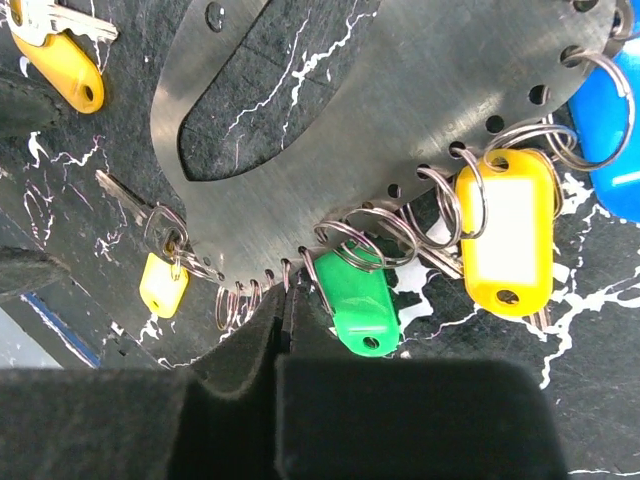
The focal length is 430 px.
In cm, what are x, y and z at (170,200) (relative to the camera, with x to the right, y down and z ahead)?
(-6.1, -1.6, 17.5)

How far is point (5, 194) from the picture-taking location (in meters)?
0.24

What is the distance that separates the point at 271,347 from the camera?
9.0 cm

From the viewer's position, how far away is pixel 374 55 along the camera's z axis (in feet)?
0.35

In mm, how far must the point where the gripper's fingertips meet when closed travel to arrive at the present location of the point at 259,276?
21

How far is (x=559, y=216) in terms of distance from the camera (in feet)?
0.35

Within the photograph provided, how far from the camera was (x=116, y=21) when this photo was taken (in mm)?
143

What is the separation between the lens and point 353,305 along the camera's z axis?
5.57 inches

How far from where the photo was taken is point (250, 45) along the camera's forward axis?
0.407ft

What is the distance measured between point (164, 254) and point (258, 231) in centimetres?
6.0

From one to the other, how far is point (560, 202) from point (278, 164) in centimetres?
7.9

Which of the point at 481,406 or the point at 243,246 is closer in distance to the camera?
the point at 481,406

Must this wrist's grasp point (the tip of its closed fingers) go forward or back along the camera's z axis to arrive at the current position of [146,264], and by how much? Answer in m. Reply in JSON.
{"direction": "forward", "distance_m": 0.055}

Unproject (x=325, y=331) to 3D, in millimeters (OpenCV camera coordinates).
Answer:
(1, 21, 101)

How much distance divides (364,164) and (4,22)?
0.16 metres

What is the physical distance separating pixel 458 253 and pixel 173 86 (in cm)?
10.7

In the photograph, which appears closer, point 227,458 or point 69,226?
point 227,458

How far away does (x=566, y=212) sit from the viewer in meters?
0.11

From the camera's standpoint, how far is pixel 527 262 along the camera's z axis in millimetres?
109

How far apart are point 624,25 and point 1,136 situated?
174mm

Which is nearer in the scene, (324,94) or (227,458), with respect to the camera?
(227,458)

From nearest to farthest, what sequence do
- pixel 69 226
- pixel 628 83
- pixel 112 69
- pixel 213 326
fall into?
1. pixel 628 83
2. pixel 112 69
3. pixel 213 326
4. pixel 69 226

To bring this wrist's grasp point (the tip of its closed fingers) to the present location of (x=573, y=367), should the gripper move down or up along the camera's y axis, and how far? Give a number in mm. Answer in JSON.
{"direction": "down", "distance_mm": 18}

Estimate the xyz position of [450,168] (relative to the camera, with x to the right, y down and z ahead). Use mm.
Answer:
(32, -18, 108)

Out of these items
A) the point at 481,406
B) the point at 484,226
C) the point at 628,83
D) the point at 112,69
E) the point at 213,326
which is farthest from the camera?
the point at 213,326

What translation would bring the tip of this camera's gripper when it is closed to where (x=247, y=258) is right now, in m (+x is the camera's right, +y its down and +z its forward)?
(-0.016, -0.012, 0.016)

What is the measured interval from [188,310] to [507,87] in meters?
0.17
